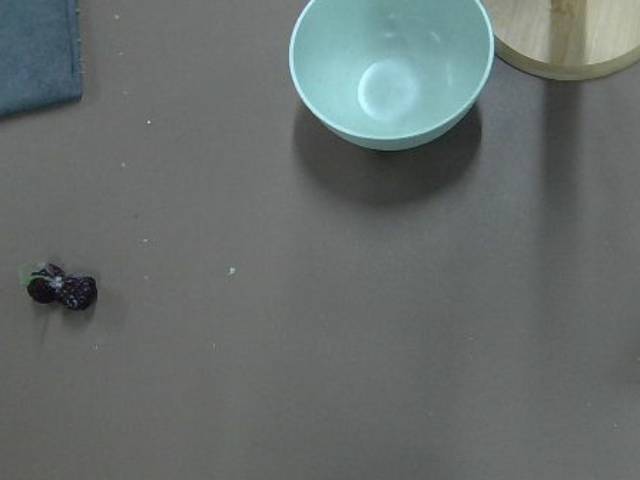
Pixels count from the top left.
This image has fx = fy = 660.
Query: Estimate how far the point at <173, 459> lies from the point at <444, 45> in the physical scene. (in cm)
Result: around 33.7 centimetres
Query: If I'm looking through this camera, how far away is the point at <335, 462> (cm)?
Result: around 41.6 centimetres
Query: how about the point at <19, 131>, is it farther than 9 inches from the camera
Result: yep
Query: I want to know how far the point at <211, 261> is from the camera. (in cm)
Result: around 47.2 centimetres
